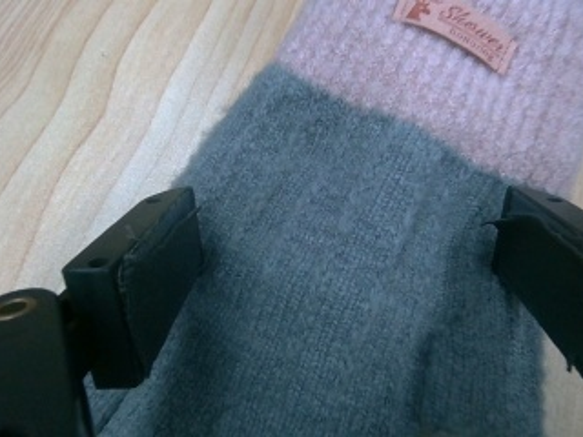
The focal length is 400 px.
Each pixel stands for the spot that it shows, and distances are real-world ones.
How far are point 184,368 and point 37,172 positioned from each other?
7.8 centimetres

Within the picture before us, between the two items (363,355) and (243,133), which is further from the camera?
(243,133)

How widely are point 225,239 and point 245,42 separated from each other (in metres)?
0.079

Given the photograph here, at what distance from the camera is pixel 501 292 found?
97mm

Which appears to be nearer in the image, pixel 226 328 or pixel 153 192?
pixel 226 328

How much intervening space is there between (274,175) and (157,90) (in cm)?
5.8

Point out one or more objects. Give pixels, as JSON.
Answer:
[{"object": "pink cuff", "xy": [472, 101]}]

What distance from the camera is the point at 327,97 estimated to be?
0.370 feet

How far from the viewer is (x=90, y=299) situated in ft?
0.216

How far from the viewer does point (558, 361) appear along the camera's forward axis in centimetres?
9.5

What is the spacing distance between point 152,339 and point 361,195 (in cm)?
5.9

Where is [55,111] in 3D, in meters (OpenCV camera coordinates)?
(-0.075, -0.034, 0.131)

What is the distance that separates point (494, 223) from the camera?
0.317 feet

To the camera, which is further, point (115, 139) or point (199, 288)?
point (115, 139)

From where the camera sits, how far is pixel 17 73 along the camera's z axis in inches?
5.35

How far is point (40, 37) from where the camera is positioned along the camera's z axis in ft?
0.463

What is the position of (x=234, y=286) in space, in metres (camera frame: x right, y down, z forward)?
(-0.014, 0.017, 0.097)

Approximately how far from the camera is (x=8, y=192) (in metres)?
0.121
